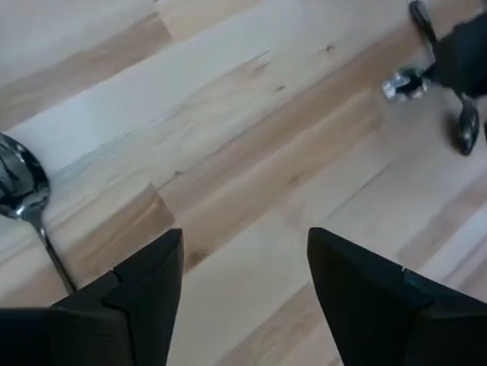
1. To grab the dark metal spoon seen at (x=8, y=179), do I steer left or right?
left
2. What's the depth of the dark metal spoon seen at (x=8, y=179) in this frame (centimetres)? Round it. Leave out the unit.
22
